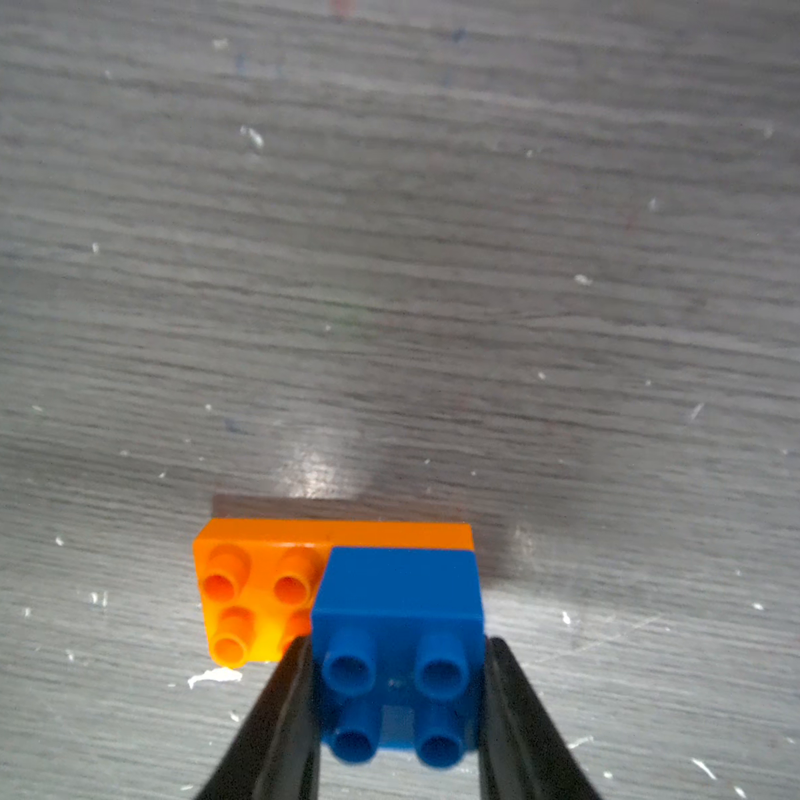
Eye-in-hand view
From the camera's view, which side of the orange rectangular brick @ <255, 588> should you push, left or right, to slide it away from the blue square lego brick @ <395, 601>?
right
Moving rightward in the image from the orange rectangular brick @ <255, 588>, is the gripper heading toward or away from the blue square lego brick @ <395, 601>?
toward
